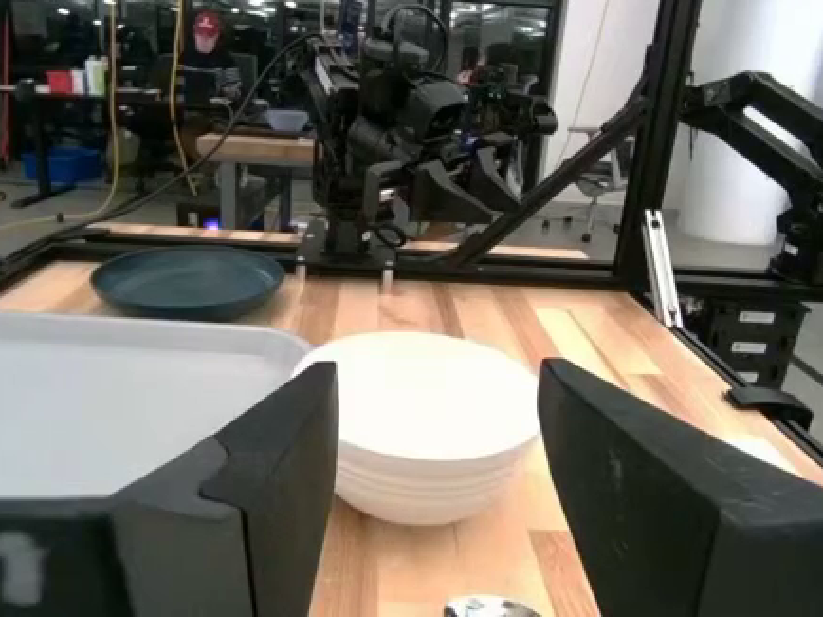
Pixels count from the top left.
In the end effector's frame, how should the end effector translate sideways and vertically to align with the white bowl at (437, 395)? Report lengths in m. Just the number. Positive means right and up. [0.021, -0.156]
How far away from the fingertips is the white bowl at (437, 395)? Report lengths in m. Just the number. 0.306
